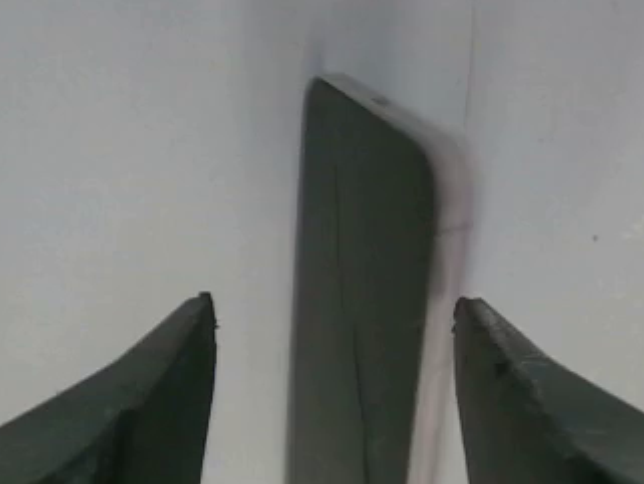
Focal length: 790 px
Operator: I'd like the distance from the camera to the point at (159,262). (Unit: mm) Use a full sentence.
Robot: The point at (159,262) has a depth from the camera of 251 mm.
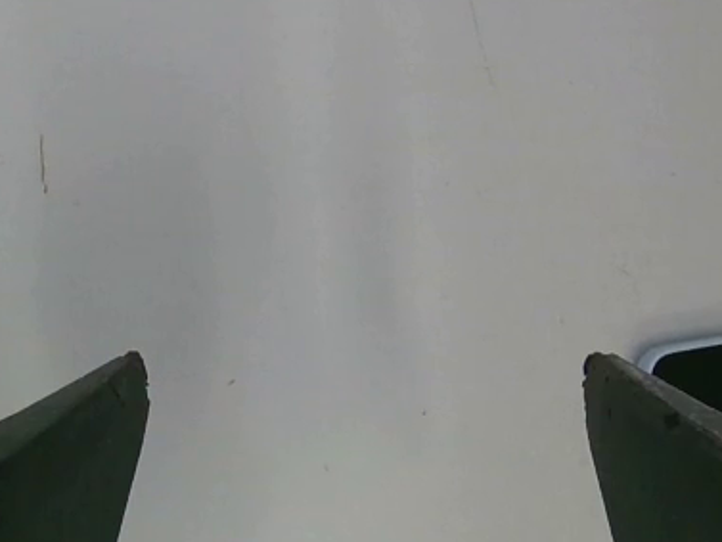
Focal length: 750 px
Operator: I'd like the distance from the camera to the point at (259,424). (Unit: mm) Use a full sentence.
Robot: The point at (259,424) has a depth from the camera of 331 mm.
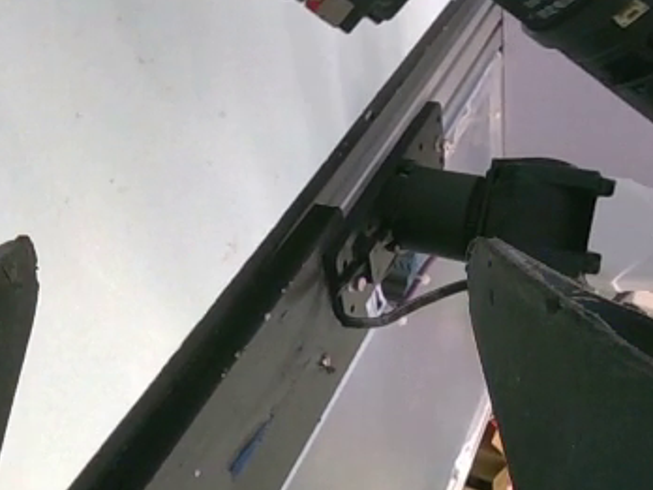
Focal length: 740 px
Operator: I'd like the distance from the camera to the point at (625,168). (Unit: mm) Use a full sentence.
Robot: The point at (625,168) has a depth from the camera of 824 mm.
